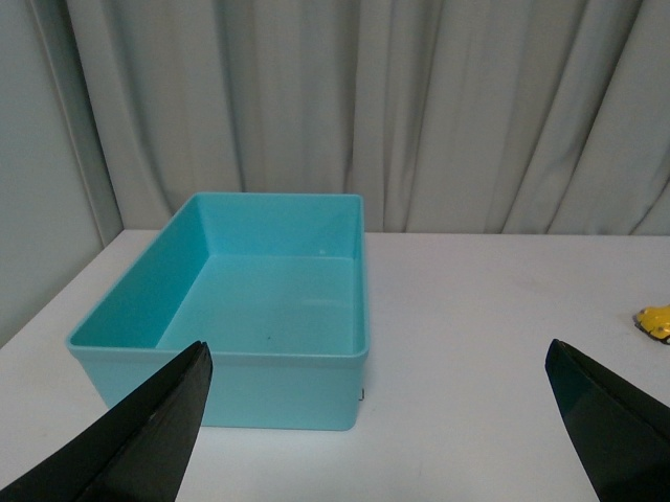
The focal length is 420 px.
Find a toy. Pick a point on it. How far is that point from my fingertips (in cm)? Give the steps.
Where the fingertips would meet: pixel (371, 345), depth ≈ 10.2 cm
Toy: pixel (655, 319), depth ≈ 48.6 cm
Ahead = object depth - fingertip depth = 48.6 - 10.2 = 38.4 cm
Right of the fingertips ≈ 36.9 cm
Down from the fingertips ≈ 5.2 cm
Total distance = sqrt(ahead^2 + right^2 + down^2) = sqrt(38.4^2 + 36.9^2 + 5.2^2) = 53.5 cm
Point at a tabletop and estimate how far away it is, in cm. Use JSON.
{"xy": [470, 345], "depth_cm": 47.4}
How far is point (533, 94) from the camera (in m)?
0.567
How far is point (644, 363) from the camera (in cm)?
45.5
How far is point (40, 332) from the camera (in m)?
0.490
